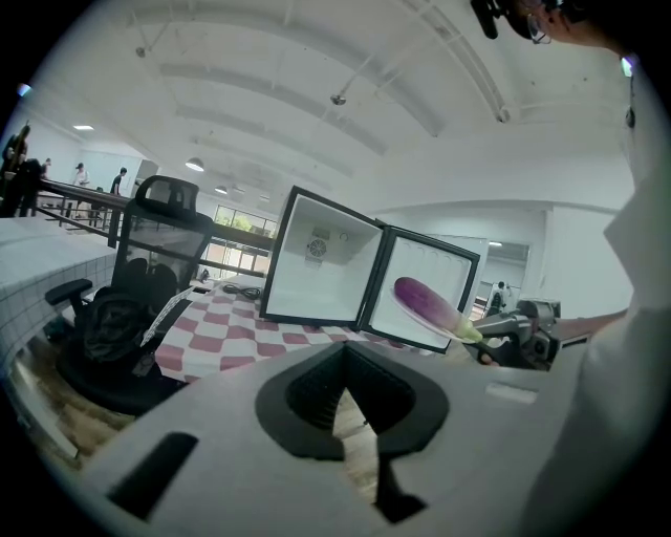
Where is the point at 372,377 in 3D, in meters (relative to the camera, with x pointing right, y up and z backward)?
(0.020, -0.063, -0.079)

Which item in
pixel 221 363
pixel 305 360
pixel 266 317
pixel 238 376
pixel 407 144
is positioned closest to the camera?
pixel 238 376

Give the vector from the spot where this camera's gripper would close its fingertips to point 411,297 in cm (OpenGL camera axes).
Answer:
(12.2, 0.0, -15.5)

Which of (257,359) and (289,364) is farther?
(257,359)

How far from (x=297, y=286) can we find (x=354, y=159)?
157.63 inches

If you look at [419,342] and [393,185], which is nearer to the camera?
[419,342]

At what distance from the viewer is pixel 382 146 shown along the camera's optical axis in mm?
3041

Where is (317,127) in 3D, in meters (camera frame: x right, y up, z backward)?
(-0.442, 2.924, -2.655)

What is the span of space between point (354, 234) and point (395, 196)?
2.708 meters

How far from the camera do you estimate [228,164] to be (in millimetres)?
3976

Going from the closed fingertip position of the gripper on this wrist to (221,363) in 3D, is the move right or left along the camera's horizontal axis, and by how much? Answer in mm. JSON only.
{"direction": "left", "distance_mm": 284}

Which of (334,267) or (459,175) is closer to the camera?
(334,267)

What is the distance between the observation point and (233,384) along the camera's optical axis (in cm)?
5.4

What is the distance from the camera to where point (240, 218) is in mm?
5259

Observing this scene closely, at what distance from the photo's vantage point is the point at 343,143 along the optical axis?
3026 mm

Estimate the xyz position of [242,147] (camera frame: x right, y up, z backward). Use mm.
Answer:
(-2624, 3302, -3339)

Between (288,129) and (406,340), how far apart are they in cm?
422.5

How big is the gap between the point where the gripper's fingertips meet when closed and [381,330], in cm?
56.1

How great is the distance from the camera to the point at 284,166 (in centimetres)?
412.4

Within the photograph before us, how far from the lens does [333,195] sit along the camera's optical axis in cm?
477.0

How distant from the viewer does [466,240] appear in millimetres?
2936

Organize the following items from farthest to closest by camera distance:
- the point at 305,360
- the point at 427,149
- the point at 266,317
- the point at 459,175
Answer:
the point at 427,149
the point at 459,175
the point at 266,317
the point at 305,360

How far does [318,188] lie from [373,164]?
1.929 meters

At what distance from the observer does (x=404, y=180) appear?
9.292 feet

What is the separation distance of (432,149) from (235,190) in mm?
6272

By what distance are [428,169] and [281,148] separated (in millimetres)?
3522

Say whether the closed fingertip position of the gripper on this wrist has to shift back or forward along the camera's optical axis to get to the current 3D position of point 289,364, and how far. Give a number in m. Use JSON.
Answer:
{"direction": "back", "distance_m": 0.033}
